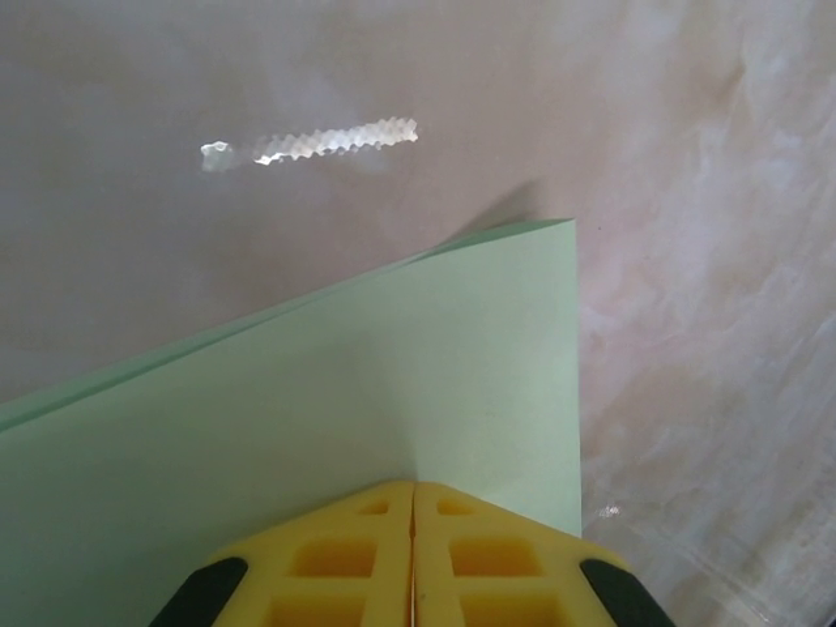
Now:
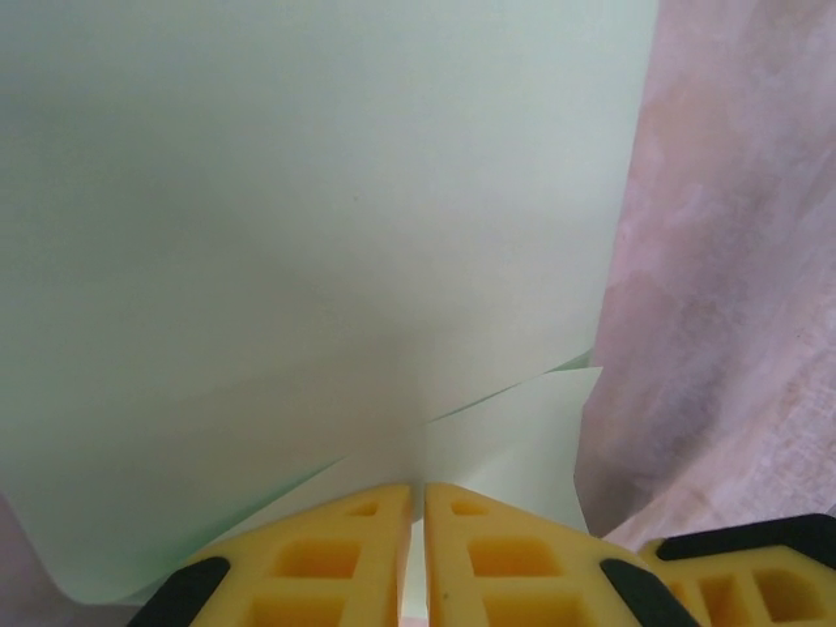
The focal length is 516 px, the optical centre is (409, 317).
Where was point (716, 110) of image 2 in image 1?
[674, 376]
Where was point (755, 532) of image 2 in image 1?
moved
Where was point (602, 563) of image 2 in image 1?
on the gripper
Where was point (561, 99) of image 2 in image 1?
[530, 448]
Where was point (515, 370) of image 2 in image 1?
hidden
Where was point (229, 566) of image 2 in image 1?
on the gripper
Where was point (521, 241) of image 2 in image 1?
hidden
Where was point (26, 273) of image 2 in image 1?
out of view
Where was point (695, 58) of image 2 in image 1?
[648, 358]
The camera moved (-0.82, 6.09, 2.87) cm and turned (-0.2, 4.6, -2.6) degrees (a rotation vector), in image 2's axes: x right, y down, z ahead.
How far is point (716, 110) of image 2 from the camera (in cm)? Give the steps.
In image 1: (674, 376)
Lens distortion: small
With the camera's turn undone = (674, 376) rotated by (0.2, -4.6, 2.6) degrees = (621, 383)
Parallax in y = 383 - 110 = 273 px
Pixels from centre = 383 - 317 = 66 px
Depth = (focal length * move down - pixels from centre * move ahead) / parallax = (516 * 6.09 - 66 * 2.87) / 273 = (3142.44 - 189.42) / 273 = 2953.02 / 273 = 10.8 cm
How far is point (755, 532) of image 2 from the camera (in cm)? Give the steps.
In image 1: it moved, so can't triangulate
Depth: about 10.3 cm
